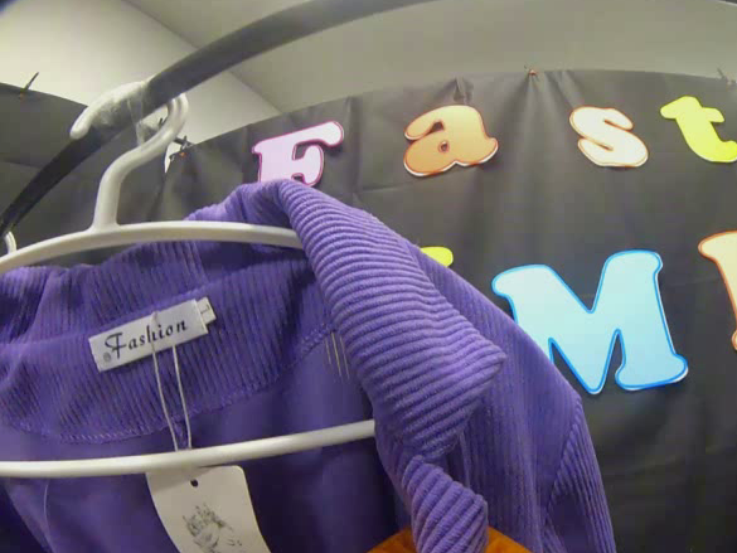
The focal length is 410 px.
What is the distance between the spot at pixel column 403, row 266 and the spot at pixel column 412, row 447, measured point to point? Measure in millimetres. 62 millimetres
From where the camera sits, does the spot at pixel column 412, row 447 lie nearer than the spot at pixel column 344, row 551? Yes
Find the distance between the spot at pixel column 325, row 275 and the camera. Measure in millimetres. 117 millimetres
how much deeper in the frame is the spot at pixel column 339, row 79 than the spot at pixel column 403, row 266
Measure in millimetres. 2373 millimetres
